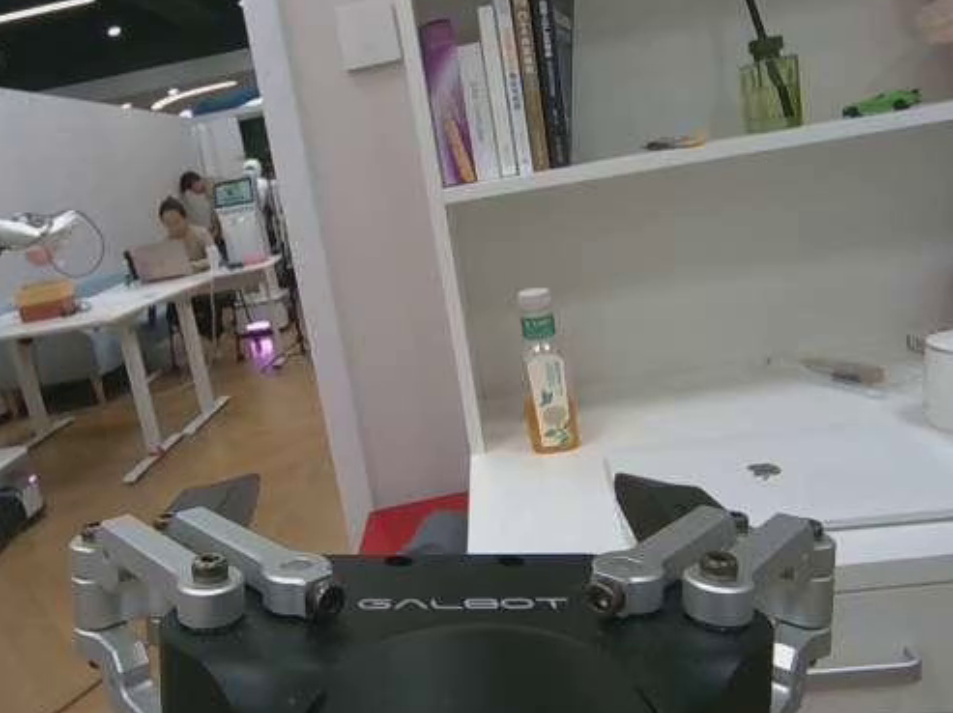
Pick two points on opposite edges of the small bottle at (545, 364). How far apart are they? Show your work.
True size ≈ 20.1 cm
Endpoints: (538, 289), (554, 451)
Size in pixels = √((554 - 538)² + (451 - 289)²) = 163 px
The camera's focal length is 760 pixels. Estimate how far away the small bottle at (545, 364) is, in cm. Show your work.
Distance = focal length · true size / size in pixels = 760 · 20.1 / 163 = 93.7 cm
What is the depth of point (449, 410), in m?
1.229
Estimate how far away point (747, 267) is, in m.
1.134
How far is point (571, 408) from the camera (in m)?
0.940
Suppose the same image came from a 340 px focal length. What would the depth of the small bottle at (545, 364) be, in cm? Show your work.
Distance = focal length · true size / size in pixels = 340 · 20.1 / 163 = 41.9 cm
